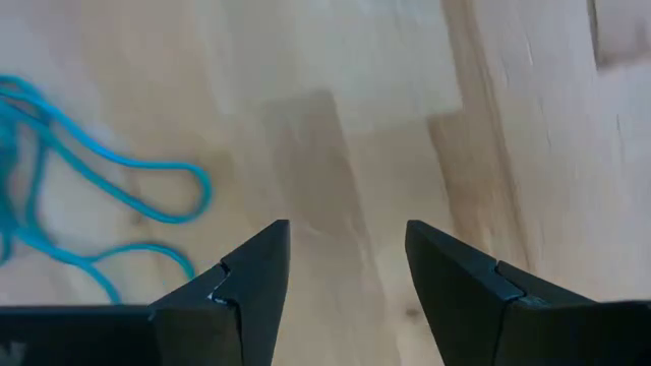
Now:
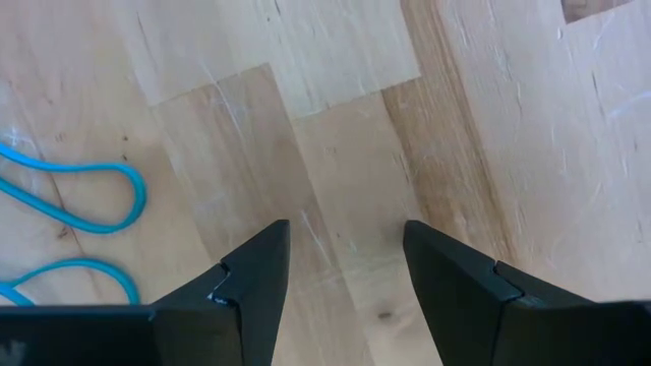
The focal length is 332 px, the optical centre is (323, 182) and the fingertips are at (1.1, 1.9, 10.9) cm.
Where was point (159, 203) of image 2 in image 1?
[222, 200]
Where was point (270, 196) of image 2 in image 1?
[318, 199]
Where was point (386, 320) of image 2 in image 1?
[412, 317]
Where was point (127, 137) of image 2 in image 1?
[200, 143]
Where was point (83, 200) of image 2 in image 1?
[157, 194]
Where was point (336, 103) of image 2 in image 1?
[386, 124]
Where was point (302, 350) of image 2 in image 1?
[337, 342]
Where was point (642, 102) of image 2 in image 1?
out of view
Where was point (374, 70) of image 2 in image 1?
[422, 100]
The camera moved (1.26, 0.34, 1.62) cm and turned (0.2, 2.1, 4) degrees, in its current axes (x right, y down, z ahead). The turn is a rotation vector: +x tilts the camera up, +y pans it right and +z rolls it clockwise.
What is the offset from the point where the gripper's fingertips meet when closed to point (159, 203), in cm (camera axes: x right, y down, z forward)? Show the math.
Match in image 1: (222, 200)
Lens distortion: small
With the camera's turn undone = (222, 200) rotated by (-0.2, -2.1, -4) degrees = (210, 209)
Disparity in x = 210 − 159 = 51 px
Pixels from centre = 210 − 323 = -113 px
Depth = (focal length × move right − pixels from centre × move ahead) ÷ disparity = (332 × 1.26 − (-113) × 1.62) ÷ 51 = (418.32 − (-183.06)) ÷ 51 = 601.38 ÷ 51 = 11.8 cm
Right of the camera = (x − centre x) × depth ÷ focal length = (159 − 323) × 11.8 ÷ 332 = -5.8 cm
Down from the camera = (y − centre y) × depth ÷ focal length = (203 − 182) × 11.8 ÷ 332 = 0.7 cm
From the fingertips = (right, down, depth) − fingertips = (-5.8, 0.7, 11.8) − (1.1, 1.9, 10.9) = (-6.9, -1.2, 0.9) cm
Would the fingertips close on that exact spot? no
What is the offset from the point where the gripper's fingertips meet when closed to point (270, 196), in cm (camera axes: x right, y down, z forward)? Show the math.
Match in image 1: (318, 199)
Lens distortion: small
With the camera's turn undone = (318, 199) rotated by (-0.2, -2.1, -4) degrees = (307, 201)
Disparity in x = 307 − 270 = 37 px
Pixels from centre = 307 − 323 = -16 px
Depth = (focal length × move right − pixels from centre × move ahead) ÷ disparity = (332 × 1.26 − (-16) × 1.62) ÷ 37 = (418.32 − (-25.92)) ÷ 37 = 444.24 ÷ 37 = 12.0 cm
Right of the camera = (x − centre x) × depth ÷ focal length = (270 − 323) × 12.0 ÷ 332 = -1.9 cm
Down from the camera = (y − centre y) × depth ÷ focal length = (196 − 182) × 12.0 ÷ 332 = 0.5 cm
From the fingertips = (right, down, depth) − fingertips = (-1.9, 0.5, 12.0) − (1.1, 1.9, 10.9) = (-3.0, -1.4, 1.1) cm
Would the fingertips close on that exact spot? maybe
